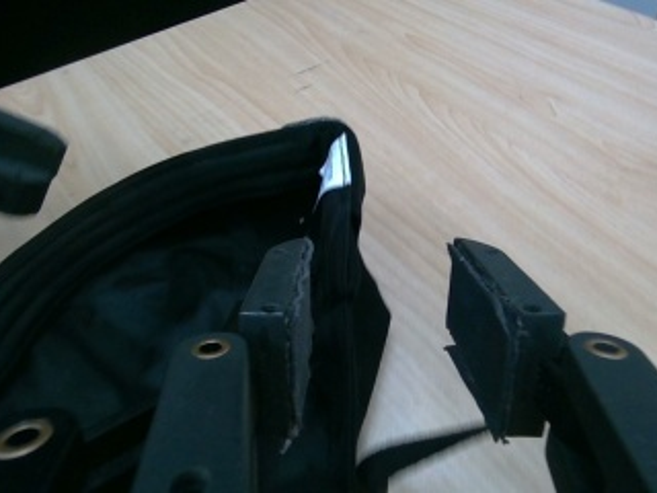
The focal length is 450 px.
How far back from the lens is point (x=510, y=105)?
I'd say 31.4 cm.
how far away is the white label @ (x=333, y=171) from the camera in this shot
The depth is 16.1 cm.
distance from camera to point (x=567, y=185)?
26.2 cm.
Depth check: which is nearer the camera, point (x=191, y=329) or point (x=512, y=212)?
Point (x=191, y=329) is closest.
